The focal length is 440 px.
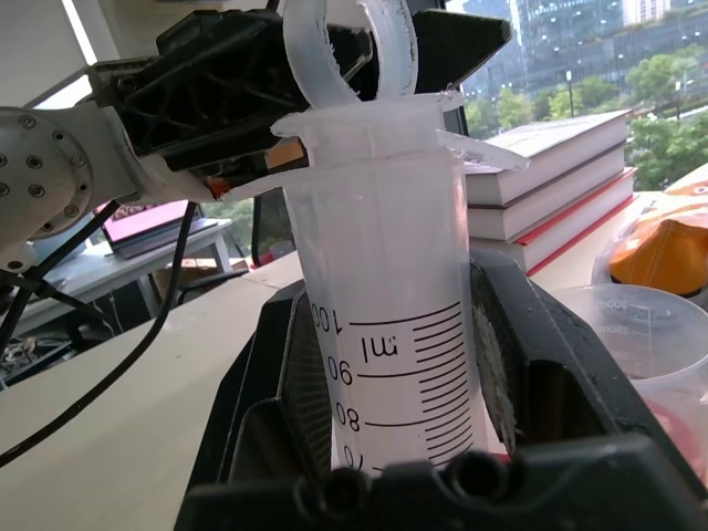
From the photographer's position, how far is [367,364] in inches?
3.21

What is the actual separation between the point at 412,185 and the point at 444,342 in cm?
3.0

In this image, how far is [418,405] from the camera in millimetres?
84

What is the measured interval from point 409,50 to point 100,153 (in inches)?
6.22

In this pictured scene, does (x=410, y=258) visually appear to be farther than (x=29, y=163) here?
No

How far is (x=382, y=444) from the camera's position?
0.09 m

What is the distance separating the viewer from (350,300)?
79 mm

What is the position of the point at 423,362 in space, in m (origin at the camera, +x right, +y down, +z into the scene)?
(0.014, 0.018, 0.081)

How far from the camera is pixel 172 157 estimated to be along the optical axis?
136 mm

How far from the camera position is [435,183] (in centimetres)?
7.6

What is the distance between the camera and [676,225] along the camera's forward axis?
26.7 centimetres

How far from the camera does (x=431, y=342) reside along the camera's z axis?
0.264ft

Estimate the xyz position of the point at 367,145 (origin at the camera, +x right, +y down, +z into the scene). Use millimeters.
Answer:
(3, -20, 75)

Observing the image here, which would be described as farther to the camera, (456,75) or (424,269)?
(456,75)

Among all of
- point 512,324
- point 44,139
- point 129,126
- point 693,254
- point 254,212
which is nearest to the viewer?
point 512,324

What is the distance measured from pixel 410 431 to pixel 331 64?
71 mm

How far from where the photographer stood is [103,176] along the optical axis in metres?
0.19

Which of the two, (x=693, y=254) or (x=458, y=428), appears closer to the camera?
(x=458, y=428)

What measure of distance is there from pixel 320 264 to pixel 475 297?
0.104 feet

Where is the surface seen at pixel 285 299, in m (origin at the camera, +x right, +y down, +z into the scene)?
(-0.012, 0.007, 0.087)

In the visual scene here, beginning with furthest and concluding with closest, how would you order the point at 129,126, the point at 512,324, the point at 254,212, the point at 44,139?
the point at 254,212, the point at 44,139, the point at 129,126, the point at 512,324

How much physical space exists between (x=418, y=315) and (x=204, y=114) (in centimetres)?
7.2

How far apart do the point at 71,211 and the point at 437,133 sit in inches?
7.11
